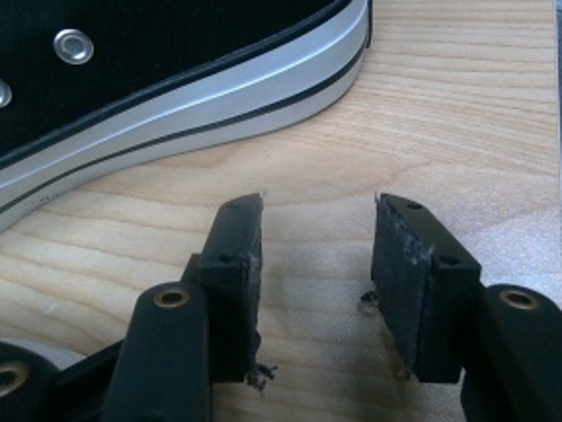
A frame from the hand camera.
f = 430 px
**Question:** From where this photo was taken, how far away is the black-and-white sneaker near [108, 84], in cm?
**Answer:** 11cm.

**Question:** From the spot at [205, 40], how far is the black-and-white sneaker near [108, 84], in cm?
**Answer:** 3cm.

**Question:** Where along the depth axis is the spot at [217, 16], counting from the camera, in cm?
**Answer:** 11cm.

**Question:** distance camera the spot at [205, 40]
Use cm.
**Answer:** 11cm.

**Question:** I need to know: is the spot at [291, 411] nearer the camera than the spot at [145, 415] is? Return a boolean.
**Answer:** False

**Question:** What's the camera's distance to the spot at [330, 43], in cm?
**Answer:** 12cm.

